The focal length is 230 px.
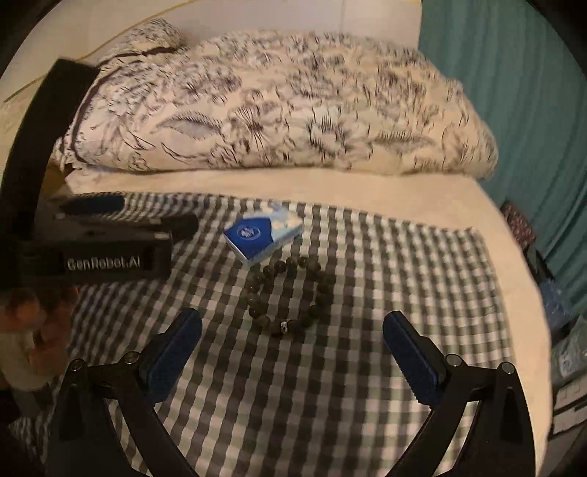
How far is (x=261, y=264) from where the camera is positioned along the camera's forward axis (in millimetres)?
226

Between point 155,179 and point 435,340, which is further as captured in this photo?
point 155,179

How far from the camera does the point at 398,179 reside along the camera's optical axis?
33.7cm

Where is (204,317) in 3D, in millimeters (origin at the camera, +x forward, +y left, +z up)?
(189, 80, -64)

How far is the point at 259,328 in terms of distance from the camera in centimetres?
18.4

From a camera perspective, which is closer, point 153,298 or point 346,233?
point 153,298

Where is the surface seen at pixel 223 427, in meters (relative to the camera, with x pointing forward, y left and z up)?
(0.124, 0.053, -0.136)

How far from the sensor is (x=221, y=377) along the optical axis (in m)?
0.153

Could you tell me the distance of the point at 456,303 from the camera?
0.597 ft

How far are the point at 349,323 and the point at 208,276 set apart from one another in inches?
5.64

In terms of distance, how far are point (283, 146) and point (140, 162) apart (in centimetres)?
26.9

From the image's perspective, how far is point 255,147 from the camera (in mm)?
312

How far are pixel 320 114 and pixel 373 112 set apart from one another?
88 mm

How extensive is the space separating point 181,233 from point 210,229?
5.35 inches

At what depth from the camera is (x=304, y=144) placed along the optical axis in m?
0.313

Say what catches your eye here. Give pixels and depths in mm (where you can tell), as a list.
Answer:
- cream sheet (367, 194): 307 mm
- folded floral quilt (275, 106): 299 mm
- teal curtain (514, 91)

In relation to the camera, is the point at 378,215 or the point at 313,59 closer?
the point at 378,215

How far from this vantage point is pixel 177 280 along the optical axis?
0.213 meters
